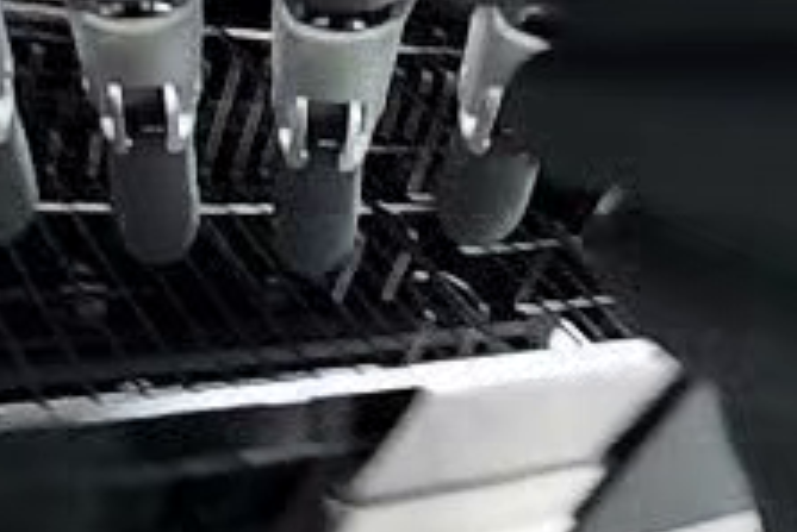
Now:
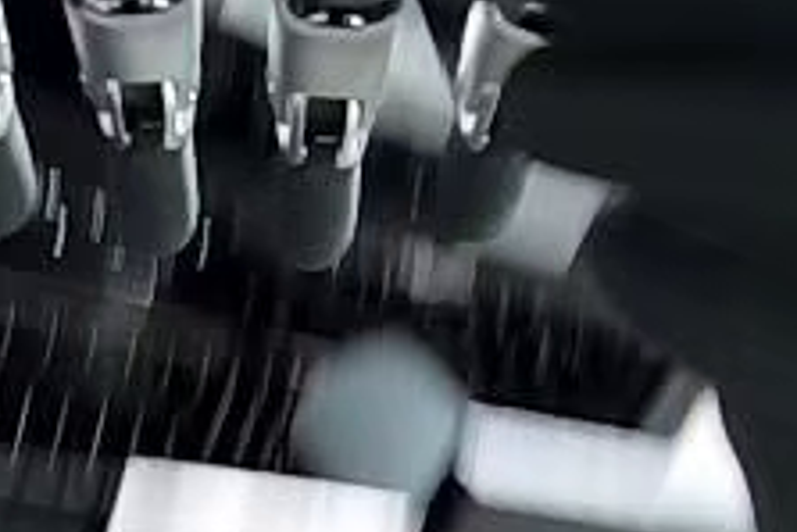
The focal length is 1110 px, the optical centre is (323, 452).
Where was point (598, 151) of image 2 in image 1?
on the gripper
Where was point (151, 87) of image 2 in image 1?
on the gripper
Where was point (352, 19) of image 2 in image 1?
on the gripper
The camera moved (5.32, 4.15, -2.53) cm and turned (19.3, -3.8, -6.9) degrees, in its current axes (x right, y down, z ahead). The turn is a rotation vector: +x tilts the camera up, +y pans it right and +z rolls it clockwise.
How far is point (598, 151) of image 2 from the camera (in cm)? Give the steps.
In image 1: it moves with the camera, so can't triangulate
Estimated depth: about 6.7 cm
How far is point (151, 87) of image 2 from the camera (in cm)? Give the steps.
In image 1: it moves with the camera, so can't triangulate
Estimated depth: about 15.6 cm
